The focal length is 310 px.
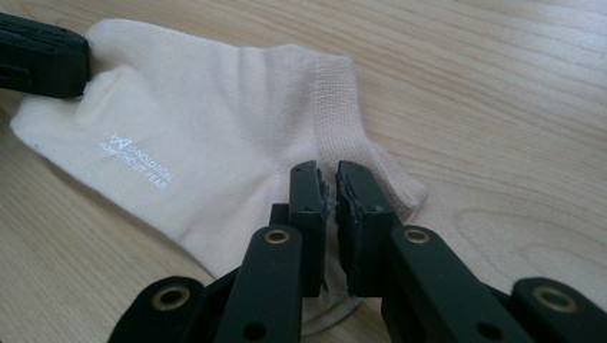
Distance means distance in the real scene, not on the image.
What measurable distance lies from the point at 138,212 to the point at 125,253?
3.2 cm

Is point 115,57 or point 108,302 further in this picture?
point 115,57

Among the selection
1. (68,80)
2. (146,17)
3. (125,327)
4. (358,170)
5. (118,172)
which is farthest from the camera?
(146,17)

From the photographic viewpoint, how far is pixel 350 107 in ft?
0.32

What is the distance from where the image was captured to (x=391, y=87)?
132mm

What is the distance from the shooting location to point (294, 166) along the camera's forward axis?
9.6cm

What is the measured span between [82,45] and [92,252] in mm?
94

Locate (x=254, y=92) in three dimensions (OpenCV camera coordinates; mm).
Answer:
(-16, -26, 104)

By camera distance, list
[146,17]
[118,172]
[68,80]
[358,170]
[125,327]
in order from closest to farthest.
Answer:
[125,327] < [358,170] < [118,172] < [68,80] < [146,17]

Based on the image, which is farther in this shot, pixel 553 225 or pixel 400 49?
pixel 400 49

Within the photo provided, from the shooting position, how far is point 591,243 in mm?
94

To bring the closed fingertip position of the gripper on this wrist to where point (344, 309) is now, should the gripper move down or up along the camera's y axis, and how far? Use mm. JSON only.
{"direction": "down", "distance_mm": 31}

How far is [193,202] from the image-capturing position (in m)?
0.10

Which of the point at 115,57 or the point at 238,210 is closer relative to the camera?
the point at 238,210

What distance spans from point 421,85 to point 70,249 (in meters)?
0.16

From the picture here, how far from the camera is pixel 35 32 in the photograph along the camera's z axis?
133 millimetres

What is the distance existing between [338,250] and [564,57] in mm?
121

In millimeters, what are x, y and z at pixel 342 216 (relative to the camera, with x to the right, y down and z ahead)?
(11, 12, 83)

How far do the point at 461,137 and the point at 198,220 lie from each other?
0.10 metres

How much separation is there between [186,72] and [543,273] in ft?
0.47

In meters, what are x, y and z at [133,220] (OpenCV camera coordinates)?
(-0.068, 0.020, 0.124)

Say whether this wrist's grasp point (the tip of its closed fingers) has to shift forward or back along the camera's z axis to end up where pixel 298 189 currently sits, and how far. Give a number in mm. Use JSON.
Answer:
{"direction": "back", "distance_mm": 31}

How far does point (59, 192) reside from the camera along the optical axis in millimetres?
141

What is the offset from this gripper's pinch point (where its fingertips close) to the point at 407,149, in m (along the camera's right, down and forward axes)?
(0.031, -0.015, 0.006)

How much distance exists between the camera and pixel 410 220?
0.10 m

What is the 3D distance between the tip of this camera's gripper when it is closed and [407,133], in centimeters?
3.9

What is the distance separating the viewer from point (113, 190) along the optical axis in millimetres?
109
